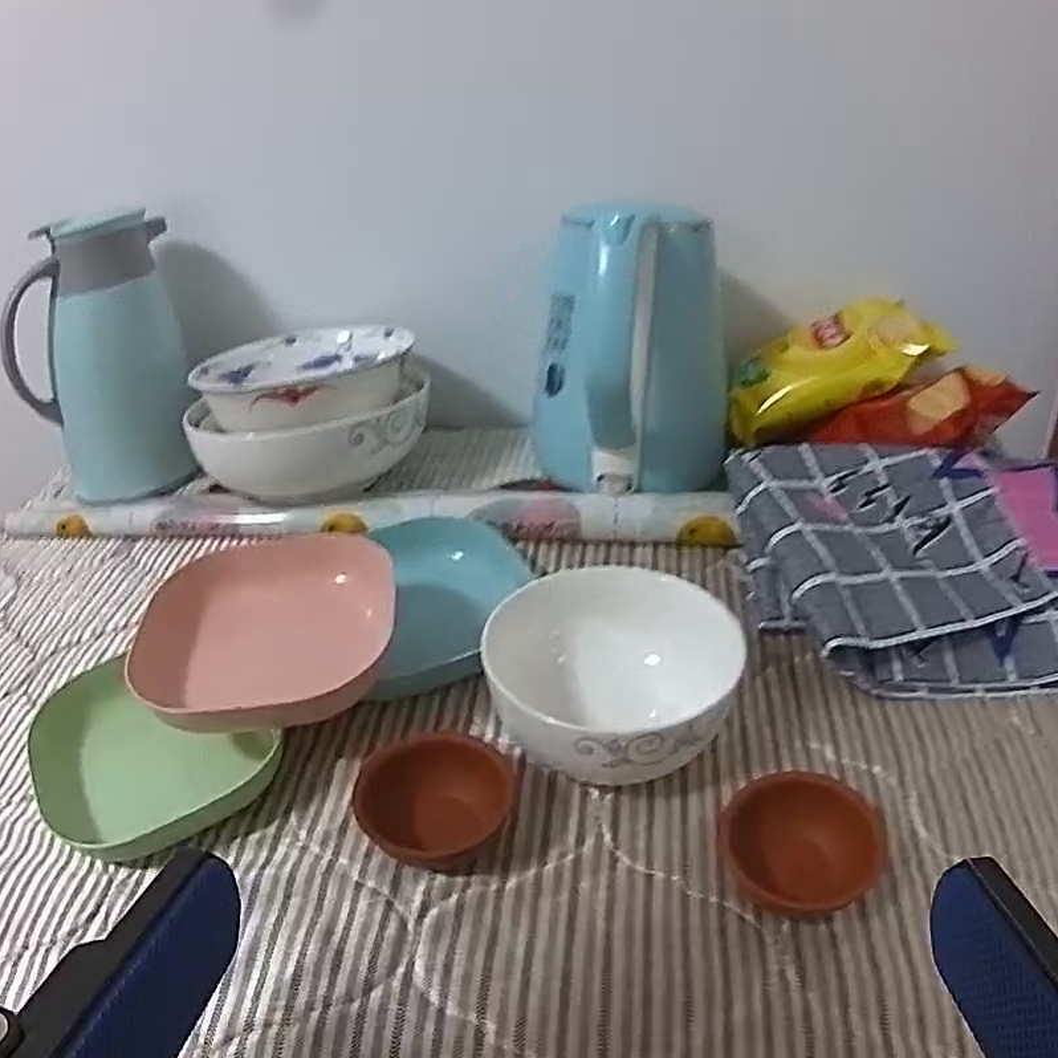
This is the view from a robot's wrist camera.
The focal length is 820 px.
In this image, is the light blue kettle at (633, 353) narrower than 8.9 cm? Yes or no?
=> no
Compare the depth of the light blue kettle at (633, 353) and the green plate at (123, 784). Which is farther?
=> the light blue kettle
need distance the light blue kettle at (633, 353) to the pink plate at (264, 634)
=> 26.9 cm
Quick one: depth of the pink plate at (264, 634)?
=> 42.9 cm
